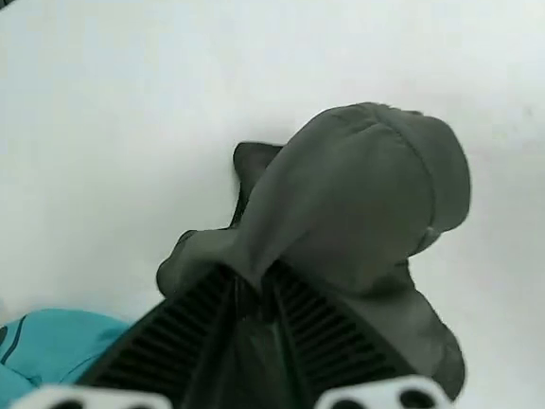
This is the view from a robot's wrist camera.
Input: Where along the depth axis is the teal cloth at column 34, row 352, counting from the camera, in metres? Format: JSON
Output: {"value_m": 0.347}
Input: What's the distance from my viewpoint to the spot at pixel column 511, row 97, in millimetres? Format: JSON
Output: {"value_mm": 285}
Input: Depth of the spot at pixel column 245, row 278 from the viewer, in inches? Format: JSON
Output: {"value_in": 4.7}
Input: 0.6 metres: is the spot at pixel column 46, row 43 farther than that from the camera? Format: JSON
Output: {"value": false}
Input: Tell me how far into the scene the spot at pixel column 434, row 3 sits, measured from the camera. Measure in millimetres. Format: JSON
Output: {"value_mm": 306}
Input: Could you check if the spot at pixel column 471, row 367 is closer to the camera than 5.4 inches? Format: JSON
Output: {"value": false}
